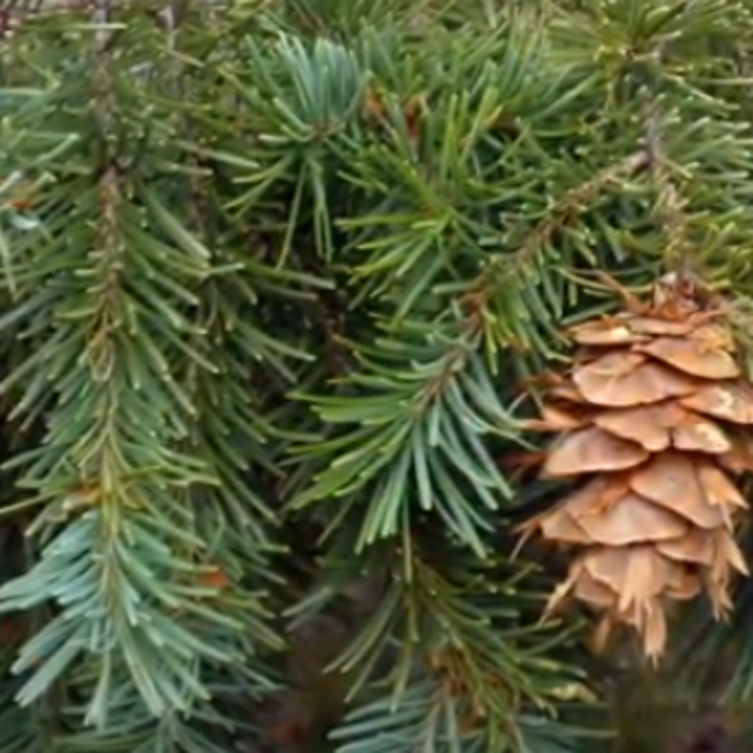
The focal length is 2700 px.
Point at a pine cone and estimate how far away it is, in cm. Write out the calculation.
Location: (650, 462)
Edges: (646, 650), (672, 277)
Apparent span = sqrt((672 - 646)^2 + (650 - 277)^2) = 374 px
Real span: about 6.4 cm
Distance from the camera = focal length * real span / apparent span = 2700 * 6.4 / 374 = 46.2 cm
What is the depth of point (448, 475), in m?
0.466
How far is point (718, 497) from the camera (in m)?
0.460
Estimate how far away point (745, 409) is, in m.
0.461
